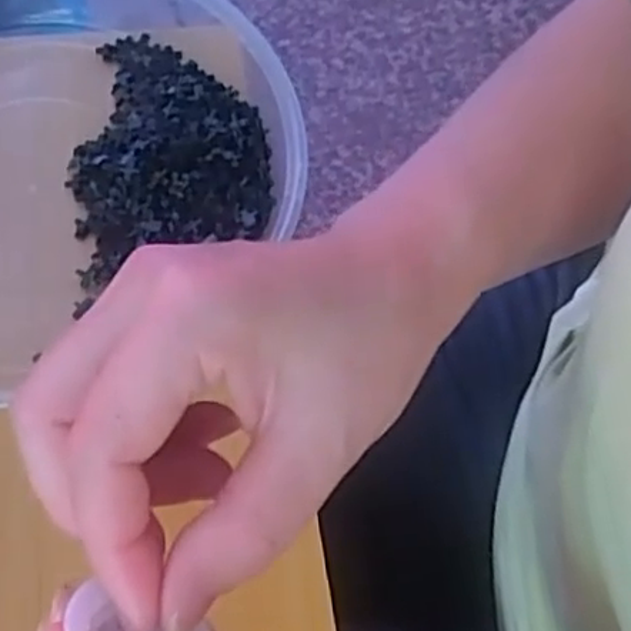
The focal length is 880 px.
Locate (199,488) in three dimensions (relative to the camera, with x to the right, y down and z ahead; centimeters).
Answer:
(-2.9, 4.3, 22.1)

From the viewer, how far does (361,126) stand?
3.688 ft

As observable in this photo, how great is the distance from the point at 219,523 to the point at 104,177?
22.8cm

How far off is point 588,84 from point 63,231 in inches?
8.69

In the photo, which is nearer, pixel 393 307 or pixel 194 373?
pixel 194 373

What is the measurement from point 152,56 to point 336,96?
75.2 cm

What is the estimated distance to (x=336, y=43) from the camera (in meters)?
1.202

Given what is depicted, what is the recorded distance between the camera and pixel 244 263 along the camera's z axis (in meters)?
0.205

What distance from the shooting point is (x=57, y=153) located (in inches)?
15.48

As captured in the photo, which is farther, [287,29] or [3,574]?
[287,29]

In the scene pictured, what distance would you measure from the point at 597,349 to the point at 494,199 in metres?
0.057

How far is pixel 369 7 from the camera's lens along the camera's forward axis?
1.274 m

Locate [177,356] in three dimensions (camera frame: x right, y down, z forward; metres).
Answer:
(-0.029, 0.009, 0.186)

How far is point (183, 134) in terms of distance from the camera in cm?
38.7

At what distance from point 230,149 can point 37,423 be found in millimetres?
209

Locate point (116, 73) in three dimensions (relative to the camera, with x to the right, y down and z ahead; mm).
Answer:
(-98, -120, 418)

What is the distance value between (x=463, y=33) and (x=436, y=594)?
1036mm

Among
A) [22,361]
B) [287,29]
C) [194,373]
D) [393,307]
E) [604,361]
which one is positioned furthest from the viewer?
[287,29]

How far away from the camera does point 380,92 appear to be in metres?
1.170

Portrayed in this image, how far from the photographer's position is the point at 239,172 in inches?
14.70

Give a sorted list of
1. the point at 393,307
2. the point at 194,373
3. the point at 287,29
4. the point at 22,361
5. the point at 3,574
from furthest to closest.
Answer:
the point at 287,29, the point at 22,361, the point at 3,574, the point at 393,307, the point at 194,373

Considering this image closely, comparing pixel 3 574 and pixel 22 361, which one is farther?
pixel 22 361

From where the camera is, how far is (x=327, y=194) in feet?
3.462
